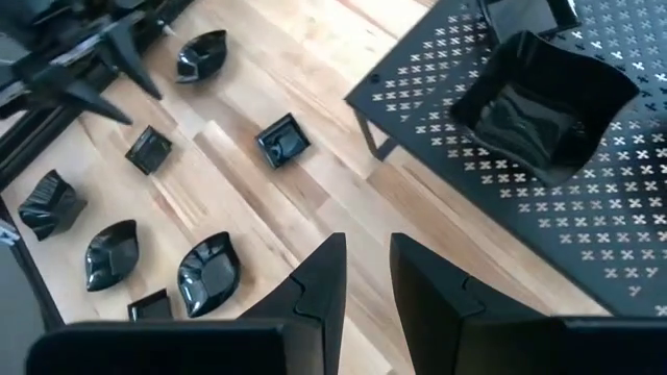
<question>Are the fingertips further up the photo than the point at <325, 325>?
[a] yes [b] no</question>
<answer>[a]</answer>
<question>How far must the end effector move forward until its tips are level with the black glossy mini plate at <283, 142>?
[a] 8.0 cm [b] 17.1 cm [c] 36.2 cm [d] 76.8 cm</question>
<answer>[c]</answer>
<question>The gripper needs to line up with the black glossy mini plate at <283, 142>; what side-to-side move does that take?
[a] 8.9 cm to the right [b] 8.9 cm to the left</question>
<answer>[b]</answer>
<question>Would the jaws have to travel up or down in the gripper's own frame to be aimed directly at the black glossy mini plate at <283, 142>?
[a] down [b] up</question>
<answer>[a]</answer>
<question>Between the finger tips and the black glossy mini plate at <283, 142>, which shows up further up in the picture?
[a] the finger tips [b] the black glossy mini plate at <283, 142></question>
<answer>[b]</answer>
